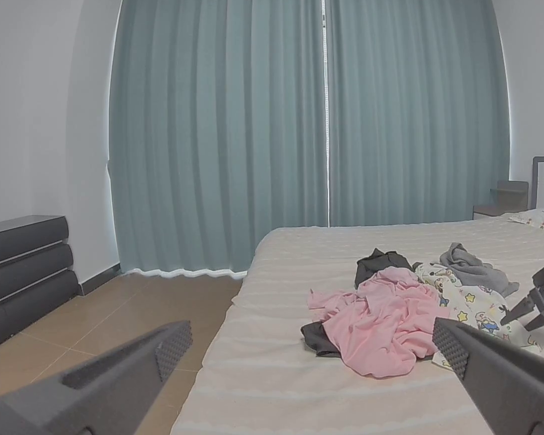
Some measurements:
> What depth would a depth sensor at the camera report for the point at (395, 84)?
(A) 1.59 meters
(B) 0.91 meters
(A) 1.59 meters
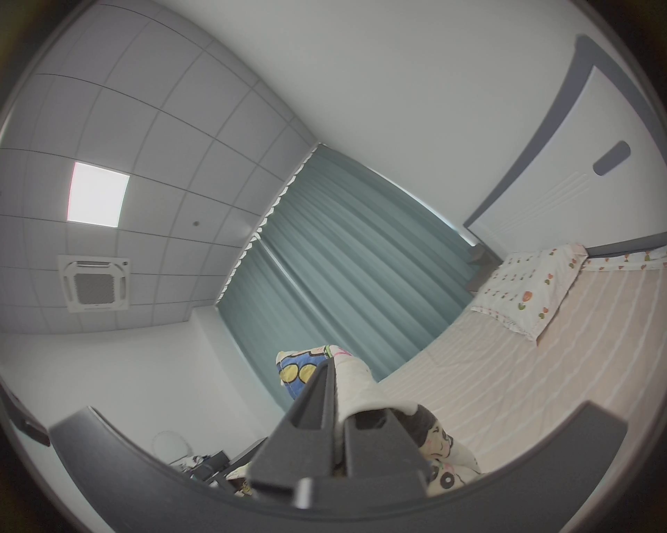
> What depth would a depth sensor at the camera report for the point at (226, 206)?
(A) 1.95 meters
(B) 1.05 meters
(A) 1.95 meters
